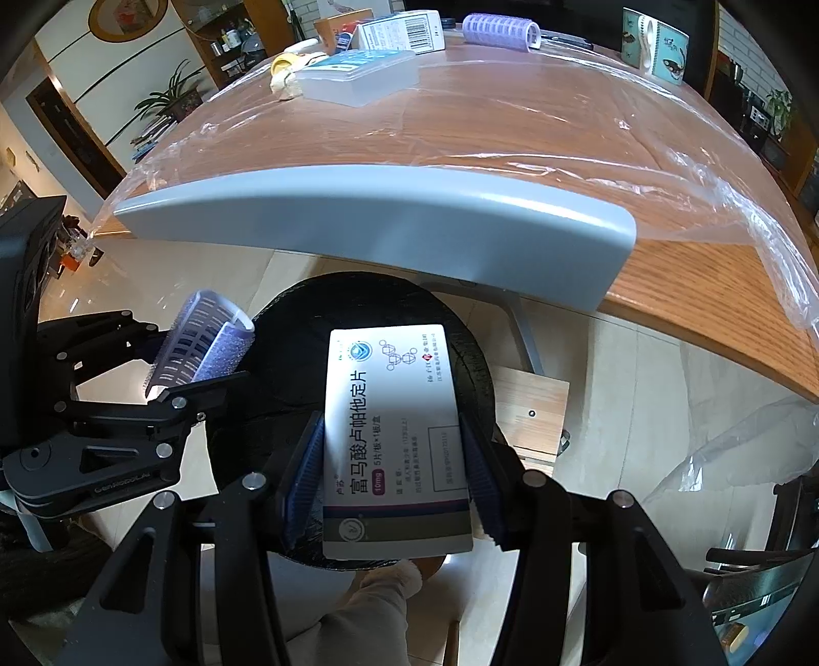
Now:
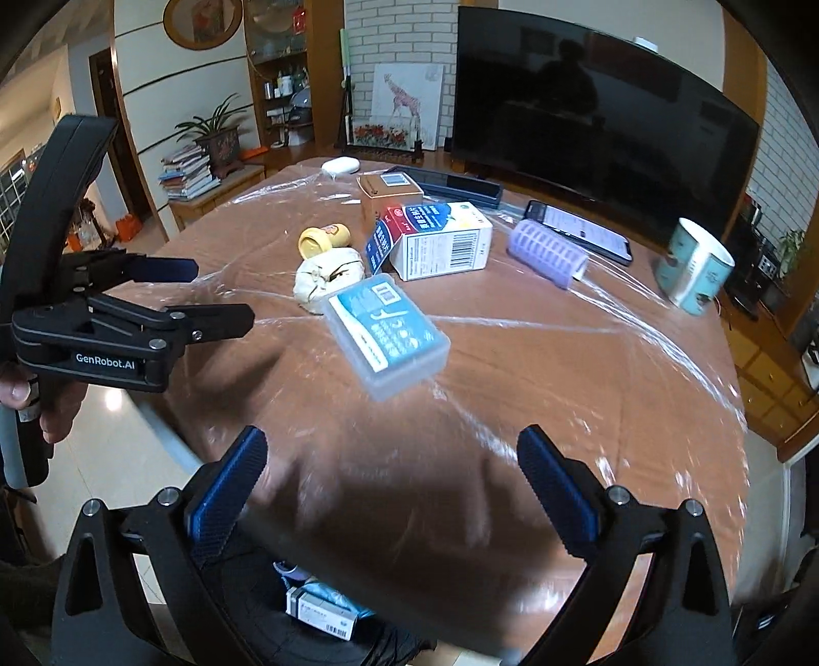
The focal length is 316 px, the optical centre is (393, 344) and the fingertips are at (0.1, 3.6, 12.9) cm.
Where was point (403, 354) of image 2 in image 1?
[371, 61]
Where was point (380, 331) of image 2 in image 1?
[349, 61]
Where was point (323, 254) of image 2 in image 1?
[293, 63]
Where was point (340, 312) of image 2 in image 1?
[312, 68]
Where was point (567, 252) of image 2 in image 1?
[516, 22]
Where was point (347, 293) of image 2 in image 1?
[316, 63]
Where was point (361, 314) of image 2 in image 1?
[331, 62]
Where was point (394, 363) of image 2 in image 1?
[364, 65]
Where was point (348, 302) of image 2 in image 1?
[319, 64]
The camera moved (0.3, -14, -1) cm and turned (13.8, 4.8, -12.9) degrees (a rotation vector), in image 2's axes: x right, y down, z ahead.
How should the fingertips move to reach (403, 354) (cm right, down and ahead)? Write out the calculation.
Same point in image 1: (371, 61)
Lens distortion: too large to triangulate
Depth by eye ≈ 17.9 cm
Right of the camera = (x - centre x) · depth / focal length = (403 - 393) · 17.9 / 316 = 0.6 cm
Down from the camera = (y - centre y) · depth / focal length = (354 - 344) · 17.9 / 316 = 0.6 cm
Offset = (right, down, depth) - fingertips = (0.6, 0.6, 17.9) - (0.1, 3.6, 12.9) = (0.5, -3.0, 5.0) cm
Would the fingertips close on that exact spot? no
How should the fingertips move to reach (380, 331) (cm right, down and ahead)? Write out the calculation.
Same point in image 1: (349, 61)
Lens distortion: too large to triangulate
Depth by eye ≈ 18.9 cm
Right of the camera = (x - centre x) · depth / focal length = (380 - 393) · 18.9 / 316 = -0.8 cm
Down from the camera = (y - centre y) · depth / focal length = (331 - 344) · 18.9 / 316 = -0.8 cm
Offset = (right, down, depth) - fingertips = (-0.8, -0.8, 18.9) - (0.1, 3.6, 12.9) = (-0.9, -4.4, 6.0) cm
Would the fingertips close on that exact spot? no
